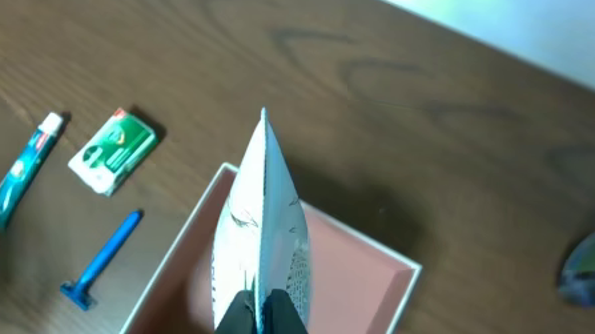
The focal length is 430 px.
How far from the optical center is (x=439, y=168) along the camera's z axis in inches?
18.88

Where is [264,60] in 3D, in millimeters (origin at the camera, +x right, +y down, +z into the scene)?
(-41, -128, 518)

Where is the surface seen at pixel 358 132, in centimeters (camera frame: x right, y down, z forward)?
(6.7, -3.9, 49.2)

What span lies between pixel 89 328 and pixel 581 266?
1.583 ft

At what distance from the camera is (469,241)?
0.458m

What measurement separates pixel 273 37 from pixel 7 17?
364 millimetres

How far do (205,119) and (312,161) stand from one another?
134 millimetres

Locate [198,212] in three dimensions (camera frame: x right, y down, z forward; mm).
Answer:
(-89, 41, 382)

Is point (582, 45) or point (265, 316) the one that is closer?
point (265, 316)

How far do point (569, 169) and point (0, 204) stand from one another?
62.4 centimetres

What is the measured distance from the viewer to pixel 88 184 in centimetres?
48.0

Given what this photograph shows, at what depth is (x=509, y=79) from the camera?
506 millimetres

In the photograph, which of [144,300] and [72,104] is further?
[72,104]

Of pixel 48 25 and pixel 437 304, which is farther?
pixel 48 25

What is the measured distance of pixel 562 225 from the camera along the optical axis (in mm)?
461

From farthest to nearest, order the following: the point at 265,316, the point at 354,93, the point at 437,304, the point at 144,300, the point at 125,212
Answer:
the point at 354,93 > the point at 125,212 > the point at 437,304 > the point at 144,300 > the point at 265,316

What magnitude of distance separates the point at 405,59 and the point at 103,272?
1.369 feet

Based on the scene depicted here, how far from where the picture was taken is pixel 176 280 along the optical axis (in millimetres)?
415

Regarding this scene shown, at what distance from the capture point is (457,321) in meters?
0.437

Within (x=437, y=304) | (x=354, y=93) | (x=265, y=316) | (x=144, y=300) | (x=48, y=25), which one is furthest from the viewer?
(x=48, y=25)

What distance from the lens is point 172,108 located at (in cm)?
50.3

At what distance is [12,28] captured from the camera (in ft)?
1.769

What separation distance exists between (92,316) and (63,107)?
9.93 inches
